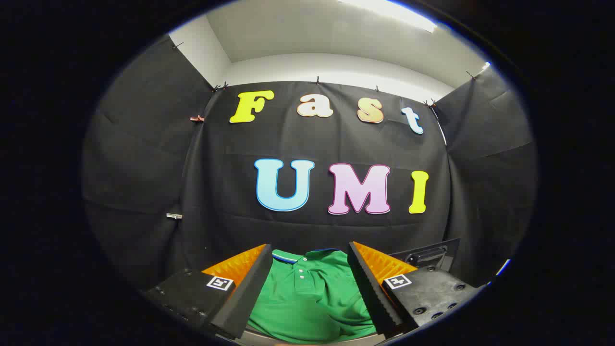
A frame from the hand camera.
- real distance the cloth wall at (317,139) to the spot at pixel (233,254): 0.935 m
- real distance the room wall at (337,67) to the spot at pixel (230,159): 1.275 m
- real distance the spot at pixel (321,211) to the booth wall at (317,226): 0.095 m
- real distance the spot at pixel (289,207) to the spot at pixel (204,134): 0.825 m
